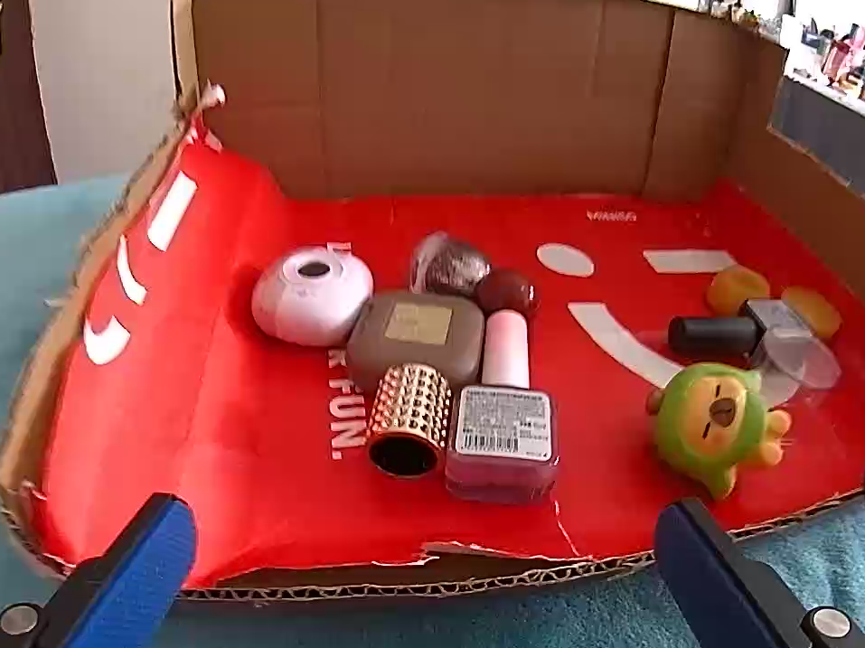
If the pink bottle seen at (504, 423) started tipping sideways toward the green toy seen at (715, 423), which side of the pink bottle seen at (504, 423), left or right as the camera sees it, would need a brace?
right
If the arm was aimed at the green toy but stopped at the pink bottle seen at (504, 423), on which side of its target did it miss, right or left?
left
